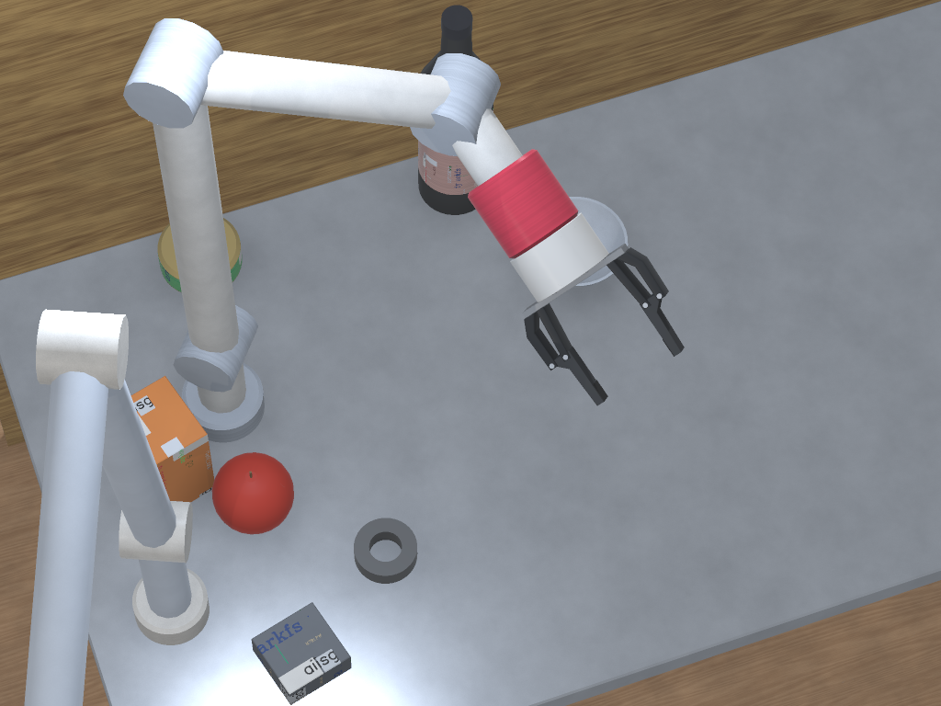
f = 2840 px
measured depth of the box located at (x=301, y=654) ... 269 cm
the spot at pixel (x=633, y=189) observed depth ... 298 cm
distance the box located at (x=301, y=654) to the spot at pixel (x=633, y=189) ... 63 cm
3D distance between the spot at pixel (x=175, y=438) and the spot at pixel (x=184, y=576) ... 14 cm
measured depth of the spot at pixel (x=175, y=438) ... 270 cm
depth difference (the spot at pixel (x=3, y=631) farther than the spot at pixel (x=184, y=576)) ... 90 cm
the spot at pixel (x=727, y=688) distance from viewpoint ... 353 cm
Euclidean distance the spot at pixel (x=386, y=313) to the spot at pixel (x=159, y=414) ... 30 cm
